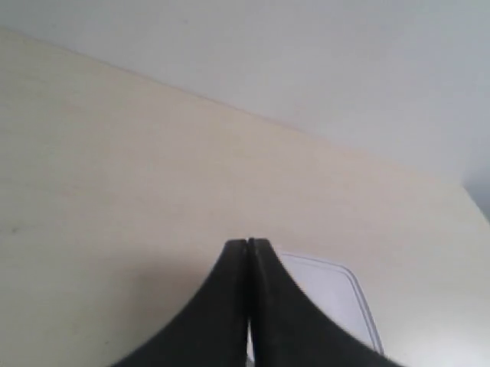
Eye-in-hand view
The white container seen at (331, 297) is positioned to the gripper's right.
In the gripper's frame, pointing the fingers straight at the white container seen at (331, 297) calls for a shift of 11.7 centimetres right and 27.5 centimetres down.
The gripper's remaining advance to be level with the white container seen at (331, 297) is 31.8 centimetres.
